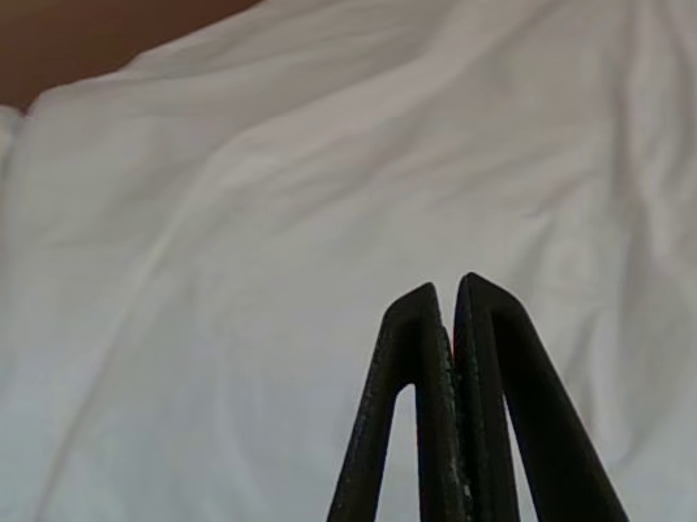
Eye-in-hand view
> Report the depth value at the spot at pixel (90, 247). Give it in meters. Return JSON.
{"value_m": 0.617}
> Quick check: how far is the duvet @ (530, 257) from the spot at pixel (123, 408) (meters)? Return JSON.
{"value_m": 0.326}
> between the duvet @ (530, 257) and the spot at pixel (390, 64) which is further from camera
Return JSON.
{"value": "spot at pixel (390, 64)"}
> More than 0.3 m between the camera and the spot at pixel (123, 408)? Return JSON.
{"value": true}
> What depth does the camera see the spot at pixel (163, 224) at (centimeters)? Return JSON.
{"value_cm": 63.9}
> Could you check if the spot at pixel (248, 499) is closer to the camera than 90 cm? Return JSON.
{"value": true}
